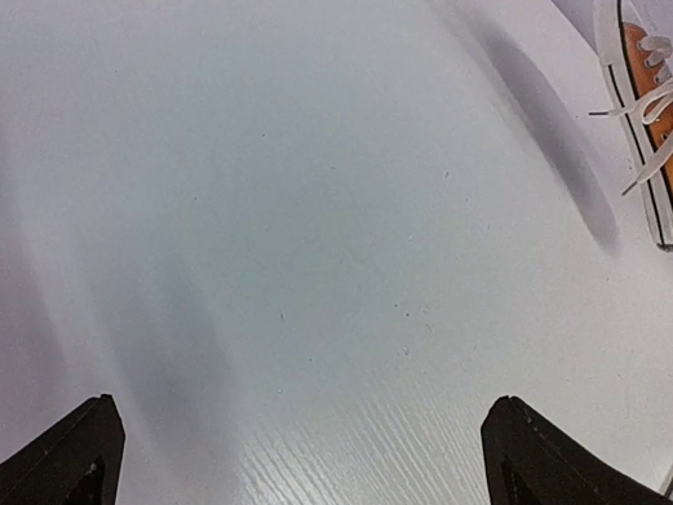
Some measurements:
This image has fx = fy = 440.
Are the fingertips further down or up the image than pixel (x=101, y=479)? In the image, the fingertips appear further up.
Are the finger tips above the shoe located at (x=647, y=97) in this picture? No.
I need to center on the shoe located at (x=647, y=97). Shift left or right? Going by the photo, right.
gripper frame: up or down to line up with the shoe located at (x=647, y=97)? Shift up.
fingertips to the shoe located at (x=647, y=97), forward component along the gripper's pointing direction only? About 0.234 m along the axis.
